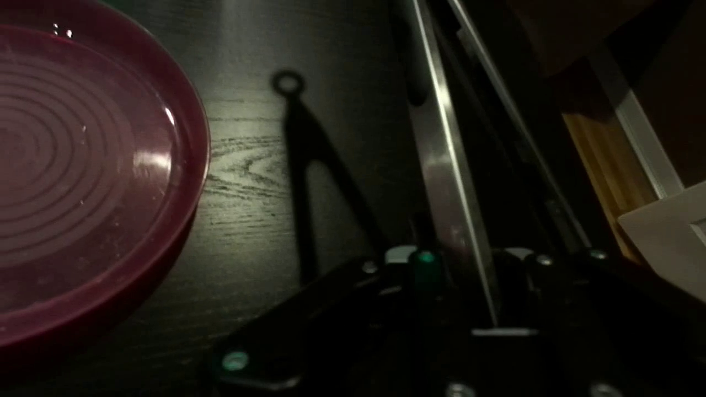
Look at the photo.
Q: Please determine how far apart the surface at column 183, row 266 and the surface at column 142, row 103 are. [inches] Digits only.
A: 3.7
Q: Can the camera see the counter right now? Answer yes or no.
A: yes
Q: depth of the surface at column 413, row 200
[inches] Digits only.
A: 11.1
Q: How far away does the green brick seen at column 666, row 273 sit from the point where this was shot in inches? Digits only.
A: no green brick visible
